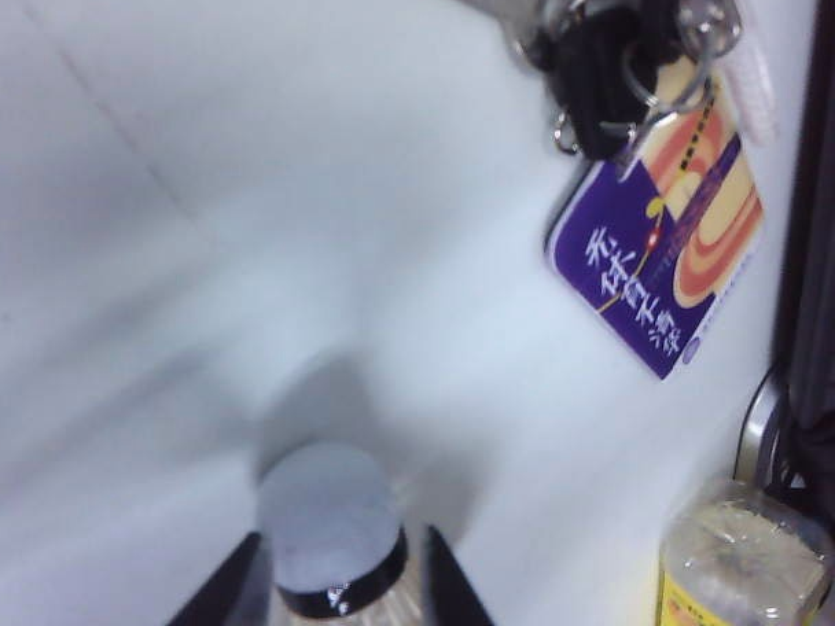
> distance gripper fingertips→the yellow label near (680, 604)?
25 cm
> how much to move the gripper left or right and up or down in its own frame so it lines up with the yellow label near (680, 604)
right by 13 cm / down by 18 cm
